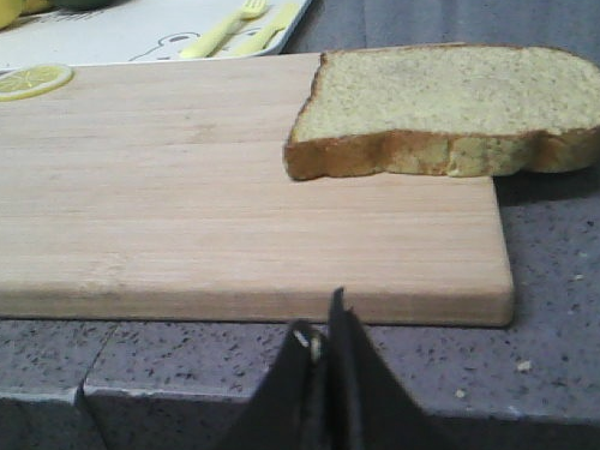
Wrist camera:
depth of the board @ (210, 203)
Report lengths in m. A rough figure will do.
About 0.25 metres.

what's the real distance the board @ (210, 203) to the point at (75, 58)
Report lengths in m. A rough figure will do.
About 0.33 metres.

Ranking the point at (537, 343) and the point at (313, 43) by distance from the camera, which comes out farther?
The point at (313, 43).

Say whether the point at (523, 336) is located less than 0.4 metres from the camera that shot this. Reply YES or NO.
YES.

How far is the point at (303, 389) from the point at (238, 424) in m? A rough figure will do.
About 0.01 metres.

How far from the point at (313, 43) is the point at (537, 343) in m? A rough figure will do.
About 0.34 metres.

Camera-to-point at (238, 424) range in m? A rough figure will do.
About 0.08 metres.

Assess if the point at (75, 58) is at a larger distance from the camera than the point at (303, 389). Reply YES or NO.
YES.

